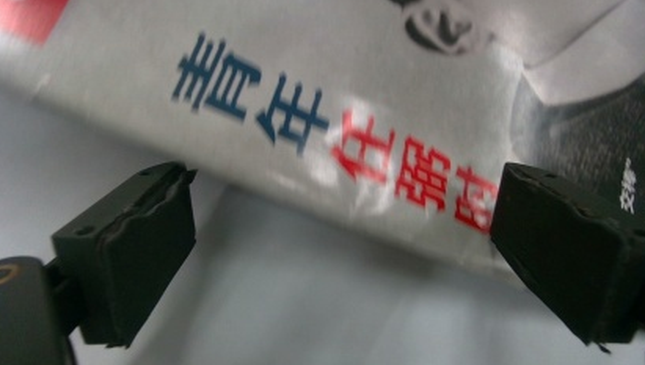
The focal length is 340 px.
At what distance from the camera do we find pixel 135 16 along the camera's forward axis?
7.2 cm

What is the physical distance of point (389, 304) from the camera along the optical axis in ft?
0.357

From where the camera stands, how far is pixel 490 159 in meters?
0.095

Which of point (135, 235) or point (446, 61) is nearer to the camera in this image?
point (135, 235)

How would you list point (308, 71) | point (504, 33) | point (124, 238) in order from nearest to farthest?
point (124, 238)
point (308, 71)
point (504, 33)

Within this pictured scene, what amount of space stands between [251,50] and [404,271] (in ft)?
0.270

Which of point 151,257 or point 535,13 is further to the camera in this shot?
point 535,13

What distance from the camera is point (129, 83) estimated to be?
0.070m

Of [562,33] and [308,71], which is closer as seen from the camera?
[308,71]

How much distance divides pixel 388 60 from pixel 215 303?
8.4 cm

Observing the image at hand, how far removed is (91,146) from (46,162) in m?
0.014

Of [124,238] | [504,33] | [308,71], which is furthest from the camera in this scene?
[504,33]

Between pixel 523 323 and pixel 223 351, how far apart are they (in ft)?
0.319

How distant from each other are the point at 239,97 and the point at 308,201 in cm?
2.8

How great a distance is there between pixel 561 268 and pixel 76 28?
0.362 ft

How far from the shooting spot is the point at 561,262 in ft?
0.228

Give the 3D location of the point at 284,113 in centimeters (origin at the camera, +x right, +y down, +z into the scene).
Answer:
(-0.9, -1.6, 7.8)

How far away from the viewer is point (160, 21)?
0.240ft

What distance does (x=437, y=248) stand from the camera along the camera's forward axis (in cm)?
8.5

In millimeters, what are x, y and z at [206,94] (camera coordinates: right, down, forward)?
(-25, -19, 74)

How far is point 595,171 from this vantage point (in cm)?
10.7

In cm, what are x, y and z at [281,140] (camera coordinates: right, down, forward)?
(-0.9, -1.0, 7.7)

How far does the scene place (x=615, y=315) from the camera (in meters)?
0.061
